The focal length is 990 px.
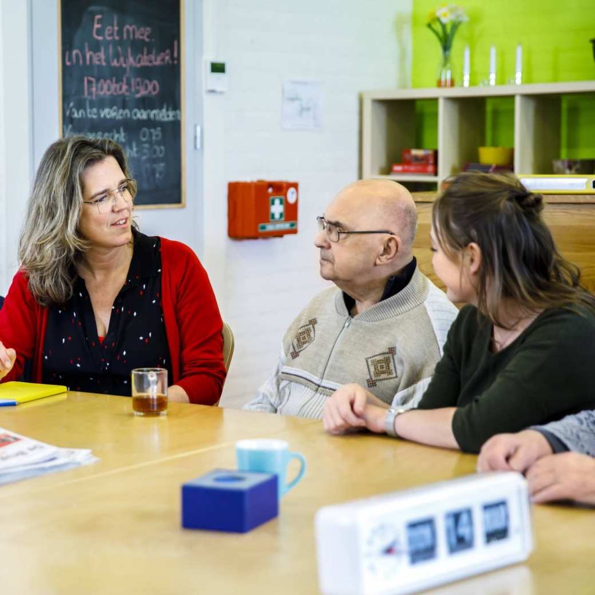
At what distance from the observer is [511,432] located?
6.12 feet

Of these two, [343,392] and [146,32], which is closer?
[343,392]

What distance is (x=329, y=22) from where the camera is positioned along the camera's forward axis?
209 inches

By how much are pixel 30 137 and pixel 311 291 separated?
75.2 inches

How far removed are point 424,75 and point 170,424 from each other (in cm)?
407

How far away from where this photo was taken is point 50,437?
6.76 ft

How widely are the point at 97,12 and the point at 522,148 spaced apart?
2.24m

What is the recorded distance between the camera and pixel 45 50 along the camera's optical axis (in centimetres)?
405

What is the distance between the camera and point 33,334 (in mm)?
2898

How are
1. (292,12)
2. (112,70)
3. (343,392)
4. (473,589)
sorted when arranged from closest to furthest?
(473,589)
(343,392)
(112,70)
(292,12)

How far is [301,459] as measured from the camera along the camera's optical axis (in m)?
1.62

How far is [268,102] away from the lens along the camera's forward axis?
5043mm

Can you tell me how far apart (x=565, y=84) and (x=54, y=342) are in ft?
10.2

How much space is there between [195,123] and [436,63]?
5.72ft

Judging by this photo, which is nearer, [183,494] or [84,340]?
[183,494]

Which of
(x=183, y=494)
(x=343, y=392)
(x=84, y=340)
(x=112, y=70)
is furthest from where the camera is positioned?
(x=112, y=70)

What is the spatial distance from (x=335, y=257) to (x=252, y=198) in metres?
2.28

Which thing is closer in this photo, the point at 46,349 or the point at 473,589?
the point at 473,589

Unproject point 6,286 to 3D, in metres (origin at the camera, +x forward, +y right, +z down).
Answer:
(3.96, -1.16, -0.04)

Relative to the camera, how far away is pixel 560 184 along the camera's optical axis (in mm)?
3111

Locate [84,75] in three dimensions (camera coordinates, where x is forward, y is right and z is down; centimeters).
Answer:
(422, -90, -94)

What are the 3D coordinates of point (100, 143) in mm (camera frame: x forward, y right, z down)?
(2918, -577, -451)

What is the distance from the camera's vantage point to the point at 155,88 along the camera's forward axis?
4.52 m
